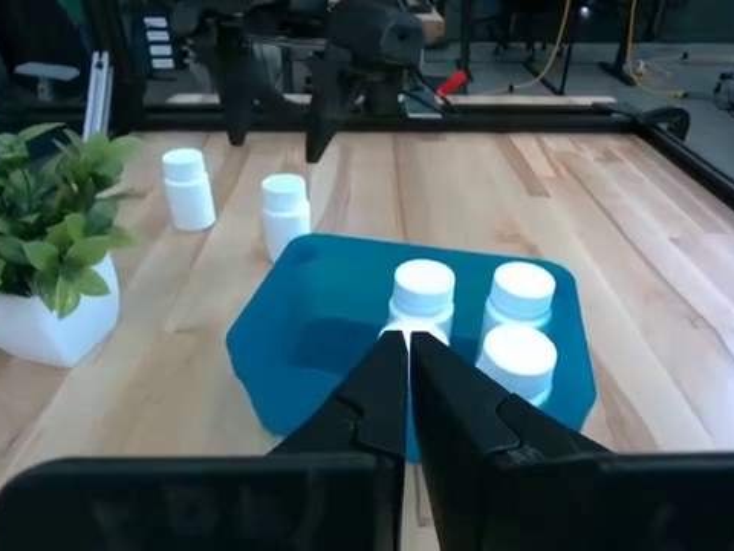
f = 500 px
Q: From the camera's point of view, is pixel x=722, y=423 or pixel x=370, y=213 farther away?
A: pixel x=370, y=213
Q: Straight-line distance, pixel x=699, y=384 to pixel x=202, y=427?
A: 12 inches
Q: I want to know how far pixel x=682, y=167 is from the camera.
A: 24 inches
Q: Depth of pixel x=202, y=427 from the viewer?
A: 12 inches
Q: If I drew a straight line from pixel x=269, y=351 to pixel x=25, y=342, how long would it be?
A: 6 inches
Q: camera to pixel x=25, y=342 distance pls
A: 12 inches
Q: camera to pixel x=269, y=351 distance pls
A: 12 inches
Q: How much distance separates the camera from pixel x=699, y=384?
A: 13 inches
